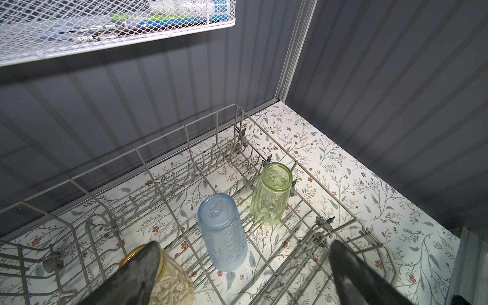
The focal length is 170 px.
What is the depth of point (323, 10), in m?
0.54
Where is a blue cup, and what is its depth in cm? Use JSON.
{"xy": [219, 219], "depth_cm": 27.1}
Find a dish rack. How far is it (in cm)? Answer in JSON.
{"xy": [78, 244], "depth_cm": 37.8}
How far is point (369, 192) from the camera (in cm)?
54.3
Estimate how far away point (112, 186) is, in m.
0.46
